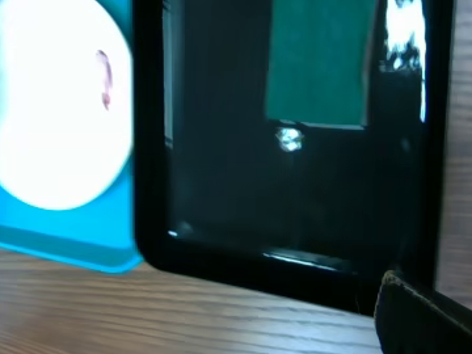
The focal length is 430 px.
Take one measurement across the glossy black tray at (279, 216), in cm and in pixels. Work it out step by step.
Physical span: about 18.7 cm
Edges: (135, 108), (446, 108)
Apparent span = 446 - 135 = 311 px
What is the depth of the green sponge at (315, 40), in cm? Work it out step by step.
Physical span: about 5.4 cm
Edges: (270, 37), (369, 44)
Apparent span = sqrt((369 - 270)^2 + (44 - 37)^2) = 99 px
Distance = focal length * physical span / apparent span = 430 * 5.4 / 99 = 23.5 cm
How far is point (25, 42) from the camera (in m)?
0.37
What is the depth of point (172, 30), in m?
0.31
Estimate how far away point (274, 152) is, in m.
0.28
